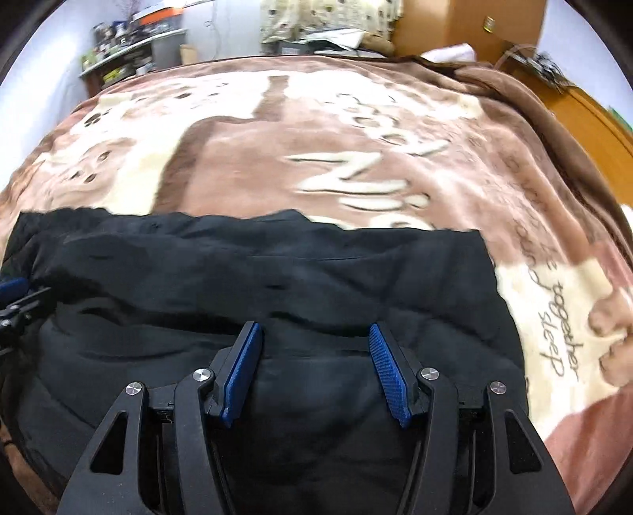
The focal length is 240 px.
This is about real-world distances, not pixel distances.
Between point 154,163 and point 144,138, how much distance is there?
0.139 meters

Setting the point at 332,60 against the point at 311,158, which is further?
the point at 332,60

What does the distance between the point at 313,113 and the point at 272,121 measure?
8.5 cm

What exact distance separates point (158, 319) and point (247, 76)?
77.0cm

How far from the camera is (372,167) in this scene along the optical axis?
316mm

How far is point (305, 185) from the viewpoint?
11.46 inches

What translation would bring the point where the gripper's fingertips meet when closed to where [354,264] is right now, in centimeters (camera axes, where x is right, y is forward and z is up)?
(2.2, 1.2, 3.8)

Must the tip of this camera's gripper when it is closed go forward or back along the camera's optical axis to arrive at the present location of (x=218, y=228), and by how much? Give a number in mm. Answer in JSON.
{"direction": "forward", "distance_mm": 25}

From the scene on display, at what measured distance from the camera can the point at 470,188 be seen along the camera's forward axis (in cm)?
30.4

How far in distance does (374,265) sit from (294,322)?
5.7cm

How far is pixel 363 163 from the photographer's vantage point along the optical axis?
1.050 feet

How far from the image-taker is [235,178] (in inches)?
11.35

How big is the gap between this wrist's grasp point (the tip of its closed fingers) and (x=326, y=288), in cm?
2.5

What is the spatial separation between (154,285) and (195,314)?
0.036m

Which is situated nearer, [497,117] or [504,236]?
[504,236]

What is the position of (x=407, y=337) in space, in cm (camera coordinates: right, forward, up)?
(5.2, 12.5, -4.0)

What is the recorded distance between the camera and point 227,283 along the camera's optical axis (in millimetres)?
132

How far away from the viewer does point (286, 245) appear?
0.150 meters

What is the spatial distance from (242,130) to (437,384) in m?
0.416

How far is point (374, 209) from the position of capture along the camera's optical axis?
0.915 feet

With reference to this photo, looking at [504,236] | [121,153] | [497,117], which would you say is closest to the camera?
[504,236]

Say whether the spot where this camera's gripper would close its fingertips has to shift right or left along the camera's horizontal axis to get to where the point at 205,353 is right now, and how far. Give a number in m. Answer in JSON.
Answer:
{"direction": "left", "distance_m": 0.059}

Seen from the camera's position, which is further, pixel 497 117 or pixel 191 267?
pixel 497 117

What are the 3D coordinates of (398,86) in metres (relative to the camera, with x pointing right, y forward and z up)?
(0.262, 0.578, 0.565)

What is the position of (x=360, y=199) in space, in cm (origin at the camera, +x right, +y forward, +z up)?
(5.6, 28.6, 8.1)

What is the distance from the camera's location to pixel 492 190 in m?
0.306

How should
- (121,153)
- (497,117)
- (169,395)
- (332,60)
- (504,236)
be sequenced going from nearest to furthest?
(169,395), (504,236), (121,153), (497,117), (332,60)
